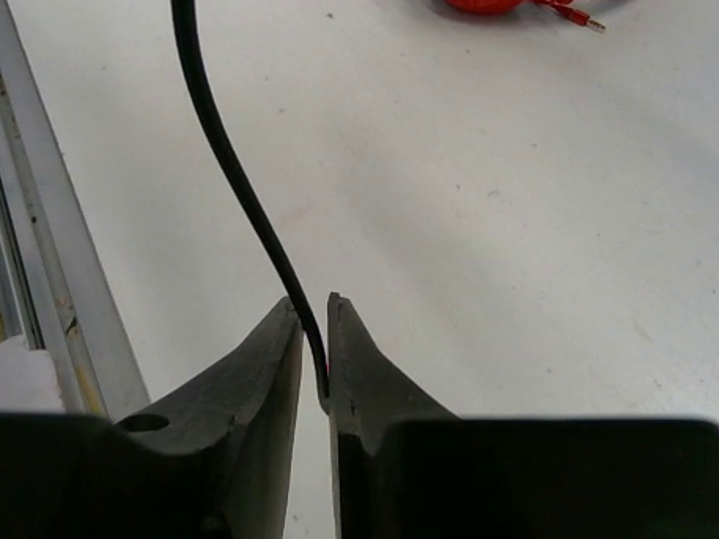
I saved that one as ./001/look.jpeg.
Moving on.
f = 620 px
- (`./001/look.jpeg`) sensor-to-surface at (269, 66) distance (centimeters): 41.3
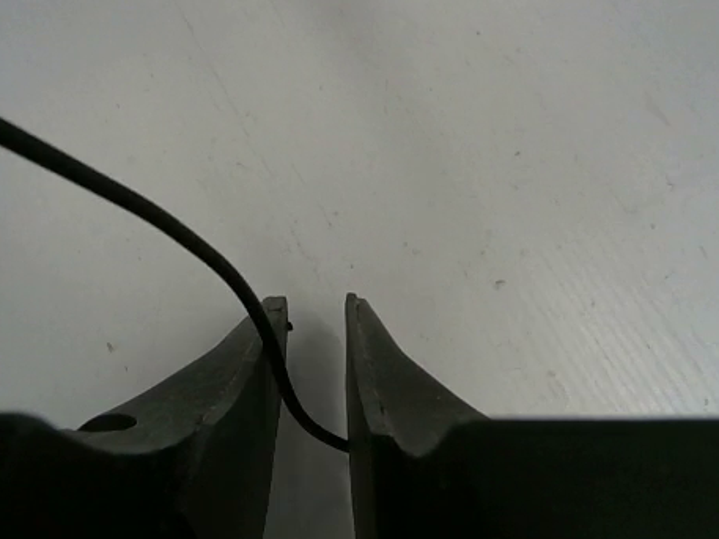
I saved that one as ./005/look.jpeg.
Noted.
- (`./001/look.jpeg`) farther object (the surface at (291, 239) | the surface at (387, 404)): surface at (291, 239)
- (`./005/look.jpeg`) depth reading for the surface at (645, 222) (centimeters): 17.9
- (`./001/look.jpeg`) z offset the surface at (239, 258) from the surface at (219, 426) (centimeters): 24.9
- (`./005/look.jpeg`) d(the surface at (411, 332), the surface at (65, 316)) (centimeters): 9.0
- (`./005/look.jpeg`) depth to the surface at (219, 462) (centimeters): 7.3
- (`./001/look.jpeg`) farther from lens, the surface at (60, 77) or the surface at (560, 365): surface at (60, 77)
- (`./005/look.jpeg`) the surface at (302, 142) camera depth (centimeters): 17.9
